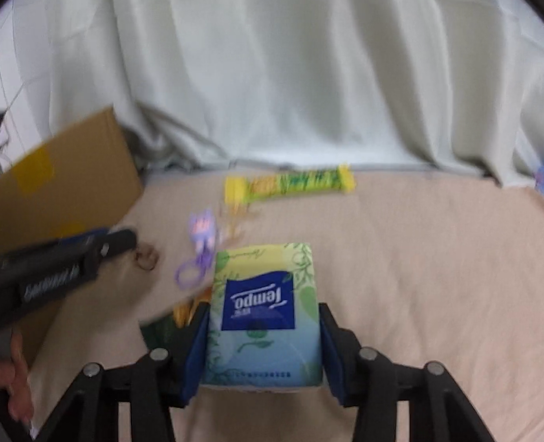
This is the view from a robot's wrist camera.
For this image, is the camera closer to the cardboard box seen at 61,191 or not, when compared with the spot at 261,437? -> no
Compared with the Tempo tissue pack seen at 264,309, is the spot at 439,140 closer to the camera? -> no
camera to the spot at 208,57 longer than camera to the spot at 198,257? -> yes
Report the depth value at the spot at 333,360. (in cm) -> 7.5 centimetres
Estimate how far from the lens the spot at 200,411 is. (in cm) -> 10.7 centimetres
what's the real distance the Tempo tissue pack seen at 264,309 to the cardboard box seen at 61,191
(in cm) -> 26.3 centimetres
What's the z-distance of the spot at 109,315 from the camera in cm? -> 17.2 centimetres
